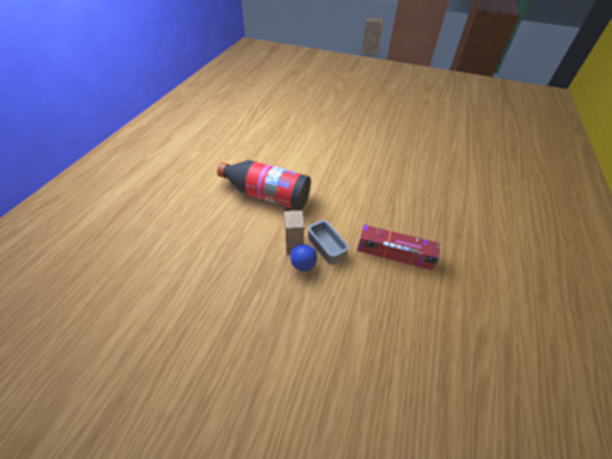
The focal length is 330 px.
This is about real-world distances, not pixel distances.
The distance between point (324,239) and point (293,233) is 3.1 inches.
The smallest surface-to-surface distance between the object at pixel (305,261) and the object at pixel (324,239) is 0.6 inches.
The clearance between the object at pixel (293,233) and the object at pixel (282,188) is 1.9 inches.
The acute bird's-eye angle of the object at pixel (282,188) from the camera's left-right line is 21 deg.
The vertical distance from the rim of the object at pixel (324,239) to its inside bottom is 0.8 inches.
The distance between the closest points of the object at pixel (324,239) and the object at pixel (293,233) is 0.4 inches.
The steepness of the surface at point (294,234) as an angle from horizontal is 90 deg.
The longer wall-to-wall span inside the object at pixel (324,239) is 2.7 inches.
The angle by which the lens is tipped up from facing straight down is 42 deg.
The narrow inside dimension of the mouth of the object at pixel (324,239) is 1.2 inches.
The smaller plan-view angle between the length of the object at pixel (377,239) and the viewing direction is 74 deg.
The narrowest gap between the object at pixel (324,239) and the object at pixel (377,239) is 0.7 inches.
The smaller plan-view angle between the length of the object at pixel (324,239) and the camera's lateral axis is 58 deg.
